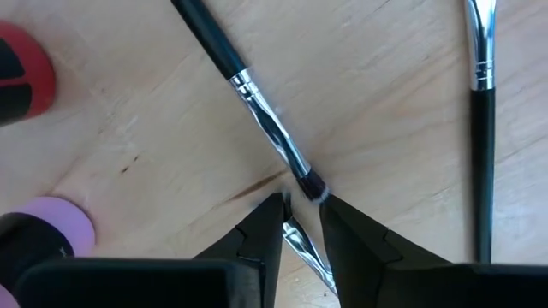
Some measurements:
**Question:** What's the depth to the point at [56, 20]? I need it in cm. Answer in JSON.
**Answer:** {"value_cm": 8.6}

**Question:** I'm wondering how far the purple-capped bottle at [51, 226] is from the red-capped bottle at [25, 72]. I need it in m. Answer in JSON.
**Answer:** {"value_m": 0.057}

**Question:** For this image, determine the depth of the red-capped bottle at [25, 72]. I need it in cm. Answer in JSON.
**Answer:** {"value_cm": 8.3}

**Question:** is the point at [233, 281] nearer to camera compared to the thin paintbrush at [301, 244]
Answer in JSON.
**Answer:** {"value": true}

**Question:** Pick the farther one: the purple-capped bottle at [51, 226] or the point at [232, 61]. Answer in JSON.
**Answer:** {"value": "purple-capped bottle at [51, 226]"}

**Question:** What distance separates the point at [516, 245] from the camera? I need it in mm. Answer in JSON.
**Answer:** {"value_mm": 102}

